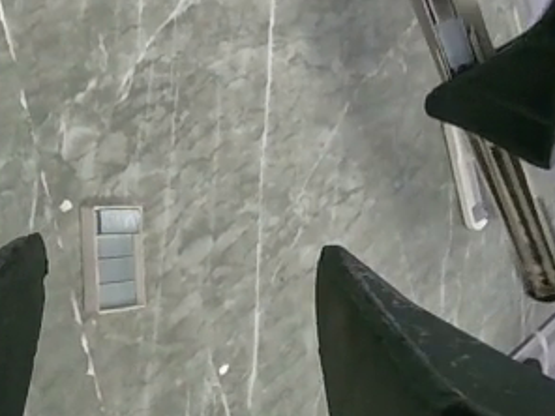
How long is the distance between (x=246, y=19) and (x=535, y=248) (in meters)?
0.223

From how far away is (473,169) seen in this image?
2.078 ft

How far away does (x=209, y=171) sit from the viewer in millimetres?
434

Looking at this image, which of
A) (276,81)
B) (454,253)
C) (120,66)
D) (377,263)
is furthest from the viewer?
(454,253)

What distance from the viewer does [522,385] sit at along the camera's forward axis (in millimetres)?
82

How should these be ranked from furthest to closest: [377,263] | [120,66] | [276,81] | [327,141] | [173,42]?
[377,263] → [327,141] → [276,81] → [173,42] → [120,66]

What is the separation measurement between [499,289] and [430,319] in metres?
0.617

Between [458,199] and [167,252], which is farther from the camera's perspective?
[458,199]

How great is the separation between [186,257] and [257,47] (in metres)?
0.146

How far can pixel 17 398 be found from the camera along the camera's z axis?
5.00 inches

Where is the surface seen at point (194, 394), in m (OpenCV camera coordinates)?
(-0.048, 0.106, 0.420)

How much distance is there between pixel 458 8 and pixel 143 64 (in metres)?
0.175

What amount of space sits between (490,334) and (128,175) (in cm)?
41.0

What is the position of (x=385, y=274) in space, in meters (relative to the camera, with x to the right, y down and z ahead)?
(0.079, 0.049, 0.561)

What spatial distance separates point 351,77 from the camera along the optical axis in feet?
1.777

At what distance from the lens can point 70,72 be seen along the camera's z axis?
14.43 inches

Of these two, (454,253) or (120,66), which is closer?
(120,66)

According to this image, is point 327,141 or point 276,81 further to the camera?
point 327,141

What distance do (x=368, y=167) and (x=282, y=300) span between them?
13.2cm

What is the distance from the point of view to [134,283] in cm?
38.4

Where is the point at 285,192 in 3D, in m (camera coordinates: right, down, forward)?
(0.005, -0.011, 0.484)

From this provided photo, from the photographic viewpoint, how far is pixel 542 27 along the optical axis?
344 mm

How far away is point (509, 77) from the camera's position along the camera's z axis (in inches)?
14.74
